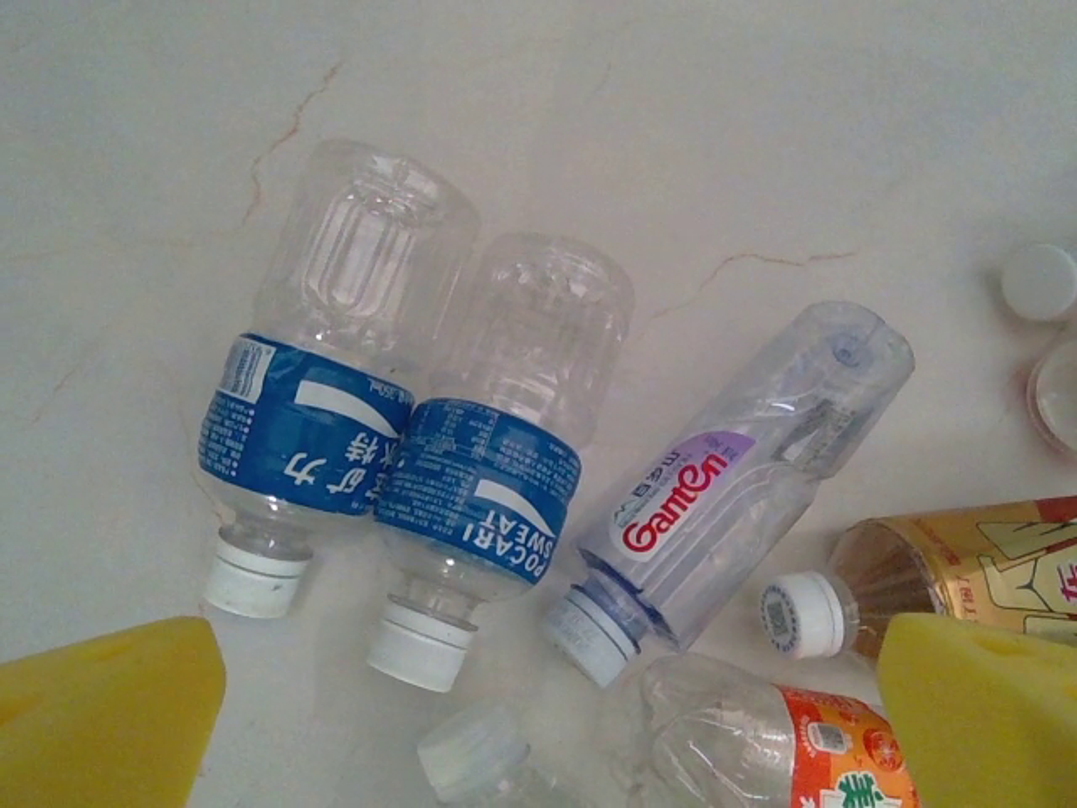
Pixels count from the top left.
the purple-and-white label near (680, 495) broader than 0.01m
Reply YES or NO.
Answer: YES.
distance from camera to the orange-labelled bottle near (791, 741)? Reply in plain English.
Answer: The orange-labelled bottle near (791, 741) sits 0.208m from the camera.
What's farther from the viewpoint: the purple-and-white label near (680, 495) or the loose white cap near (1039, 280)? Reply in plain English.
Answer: Depth comparison of the purple-and-white label near (680, 495) and the loose white cap near (1039, 280): the farther is the loose white cap.
